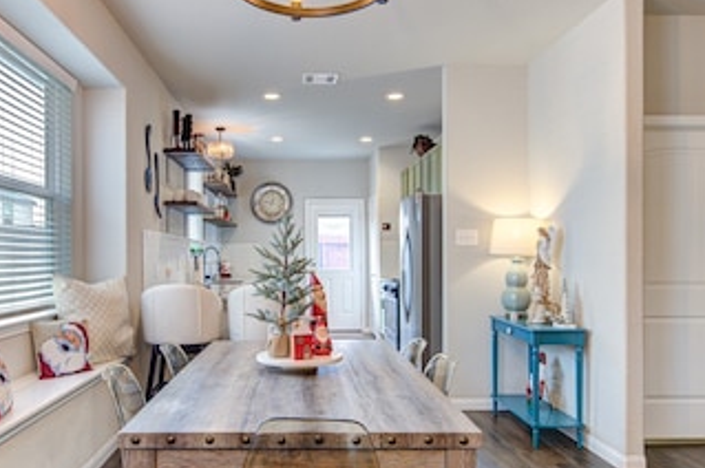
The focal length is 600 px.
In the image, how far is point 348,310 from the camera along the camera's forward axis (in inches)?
357

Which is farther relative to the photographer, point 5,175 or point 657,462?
point 657,462

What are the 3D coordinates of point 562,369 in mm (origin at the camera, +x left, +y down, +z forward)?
(-1390, 920, 4151)

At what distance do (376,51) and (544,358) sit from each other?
246 centimetres

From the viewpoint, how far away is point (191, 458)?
1.48m

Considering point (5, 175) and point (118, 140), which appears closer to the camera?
point (5, 175)

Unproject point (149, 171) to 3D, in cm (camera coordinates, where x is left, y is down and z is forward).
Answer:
(150, -46, 429)

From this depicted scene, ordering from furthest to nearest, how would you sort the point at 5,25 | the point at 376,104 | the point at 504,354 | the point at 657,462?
the point at 376,104, the point at 504,354, the point at 657,462, the point at 5,25

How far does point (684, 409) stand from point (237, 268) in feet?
20.0

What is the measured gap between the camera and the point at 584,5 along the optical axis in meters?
3.57

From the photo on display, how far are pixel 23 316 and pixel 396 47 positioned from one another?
288 cm

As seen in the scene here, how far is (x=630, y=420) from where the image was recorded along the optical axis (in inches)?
133

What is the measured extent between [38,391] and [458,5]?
2.95 m

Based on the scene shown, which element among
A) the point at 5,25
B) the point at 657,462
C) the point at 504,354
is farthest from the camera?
the point at 504,354

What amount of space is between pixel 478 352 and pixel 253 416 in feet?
10.4

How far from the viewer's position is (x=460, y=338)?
4515mm

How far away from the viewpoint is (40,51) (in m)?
3.00

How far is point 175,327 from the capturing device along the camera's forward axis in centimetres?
374

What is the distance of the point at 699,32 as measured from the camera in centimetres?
380

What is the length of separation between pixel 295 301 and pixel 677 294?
2.66 m

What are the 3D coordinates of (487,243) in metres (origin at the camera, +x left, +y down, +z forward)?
(-0.99, 0.08, 4.60)

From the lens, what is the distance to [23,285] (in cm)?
289

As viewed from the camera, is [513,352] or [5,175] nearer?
[5,175]
